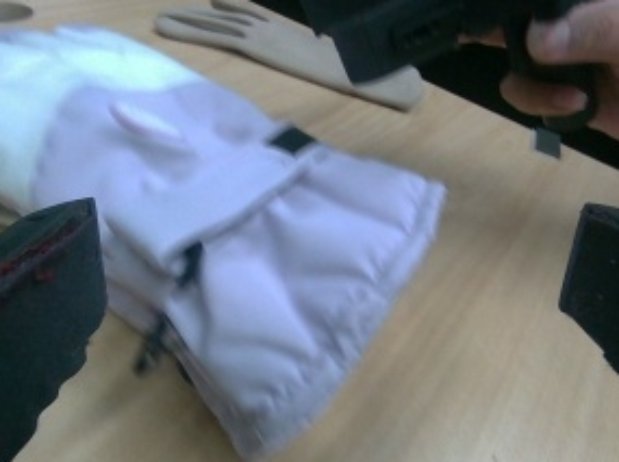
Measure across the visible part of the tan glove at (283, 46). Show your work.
Real size: about 24.2 cm
Edge pixels: (170, 11), (423, 90)
Apparent size = sqrt((423 - 170)^2 + (90 - 11)^2) = 265 px
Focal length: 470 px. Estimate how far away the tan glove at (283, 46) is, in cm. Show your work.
Distance from the camera = focal length * real size / apparent size = 470 * 24.2 / 265 = 42.9 cm
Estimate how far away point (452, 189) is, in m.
0.314
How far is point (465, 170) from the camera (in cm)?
33.8
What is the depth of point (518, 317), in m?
0.235
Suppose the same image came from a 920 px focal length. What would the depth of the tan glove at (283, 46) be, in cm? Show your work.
Distance from the camera = focal length * real size / apparent size = 920 * 24.2 / 265 = 84.0 cm
